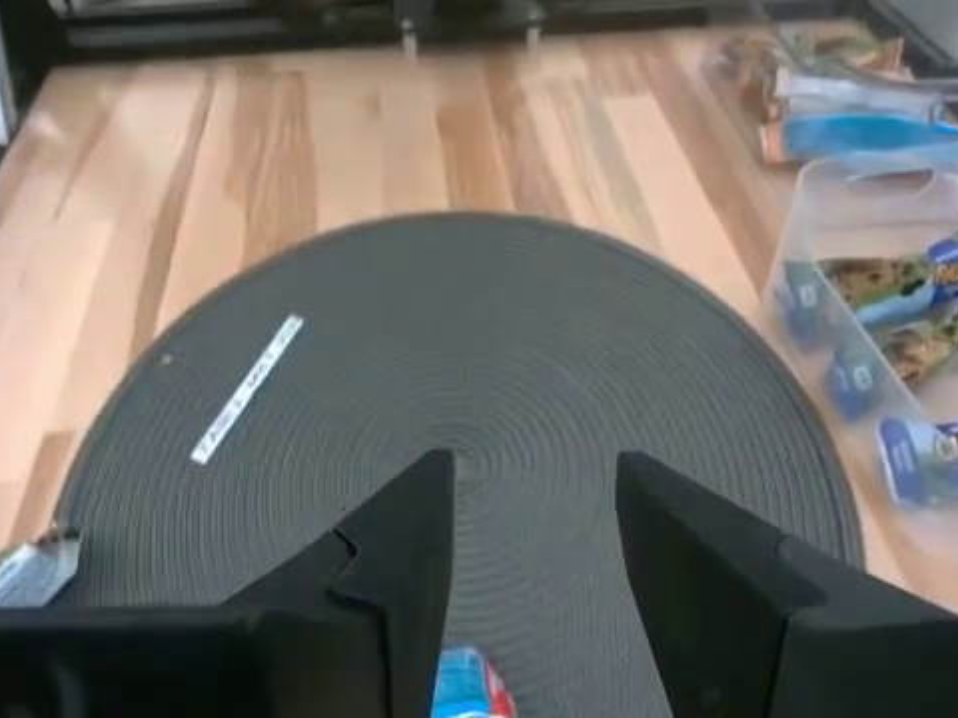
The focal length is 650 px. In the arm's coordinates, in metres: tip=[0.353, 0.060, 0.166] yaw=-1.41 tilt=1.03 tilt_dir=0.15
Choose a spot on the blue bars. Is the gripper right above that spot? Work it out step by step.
Blue bars: pixel (472, 687)
Going straight down, the gripper lands at: (499, 689)
Offset right in the picture ≈ -0.010 m
Offset up in the picture ≈ 0.000 m
Picture right, in the arm's axes = (cos(yaw), sin(yaw)) = (cos(-1.41), sin(-1.41)) = (0.160, -0.987)
Picture up, in the arm's axes = (-sin(yaw), cos(yaw)) = (0.987, 0.160)
Move = offset right · picture right + offset up · picture up = -0.010 · (0.160, -0.987) + 0.000 · (0.987, 0.160) = (-0.002, 0.010) m
Goal = tip + move = (0.353, 0.060) + (-0.002, 0.010) = (0.351, 0.070) m
Distance to move = √((-0.002)² + 0.010²) = 0.010 m
Lined up (within 0.02 m)? 0.010 < 0.02, so yes
